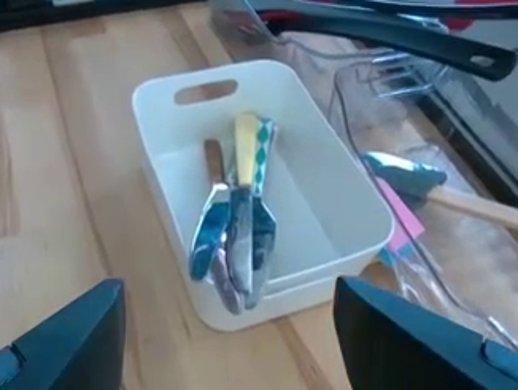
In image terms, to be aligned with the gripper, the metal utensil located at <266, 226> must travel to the left.
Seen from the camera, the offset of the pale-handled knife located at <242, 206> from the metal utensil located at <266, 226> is 1.5 cm left, 1.4 cm up and 1.5 cm forward.
